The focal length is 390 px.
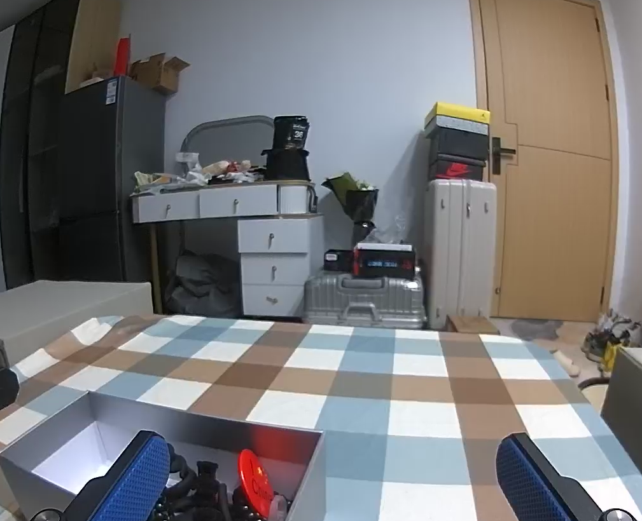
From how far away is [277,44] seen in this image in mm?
2091

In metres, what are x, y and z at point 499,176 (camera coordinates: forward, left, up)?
(1.991, -0.977, 0.492)

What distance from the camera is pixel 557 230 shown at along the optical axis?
195.9cm

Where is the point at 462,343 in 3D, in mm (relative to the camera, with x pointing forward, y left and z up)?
(515, -198, -113)

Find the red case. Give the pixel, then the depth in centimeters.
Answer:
[256, 480], 18.5 centimeters

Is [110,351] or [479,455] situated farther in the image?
[110,351]

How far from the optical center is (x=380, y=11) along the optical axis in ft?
6.43

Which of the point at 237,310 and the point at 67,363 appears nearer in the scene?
the point at 67,363

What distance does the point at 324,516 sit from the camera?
0.20 meters

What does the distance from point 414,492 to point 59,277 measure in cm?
254.7

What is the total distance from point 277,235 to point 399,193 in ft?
2.44

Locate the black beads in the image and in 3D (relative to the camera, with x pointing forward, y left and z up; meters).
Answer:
(210, 504), at (0.173, 0.061, -0.127)

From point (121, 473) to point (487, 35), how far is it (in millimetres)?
2478

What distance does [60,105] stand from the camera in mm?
1879

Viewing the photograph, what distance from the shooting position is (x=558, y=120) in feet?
6.11

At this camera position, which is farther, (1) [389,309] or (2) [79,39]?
(2) [79,39]

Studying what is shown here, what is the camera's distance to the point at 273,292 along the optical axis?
1.82 metres

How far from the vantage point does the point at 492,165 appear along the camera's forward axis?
1.99m

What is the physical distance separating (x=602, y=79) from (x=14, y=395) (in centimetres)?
273.6
